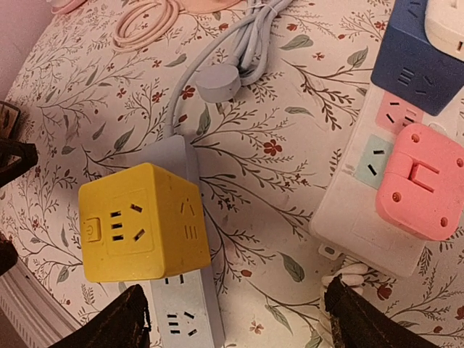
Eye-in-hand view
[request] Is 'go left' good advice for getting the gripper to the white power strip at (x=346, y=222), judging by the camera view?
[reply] No
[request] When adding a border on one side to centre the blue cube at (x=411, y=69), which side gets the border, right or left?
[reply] Right
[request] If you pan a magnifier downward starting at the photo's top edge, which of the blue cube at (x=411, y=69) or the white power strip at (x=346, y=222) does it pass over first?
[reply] The blue cube
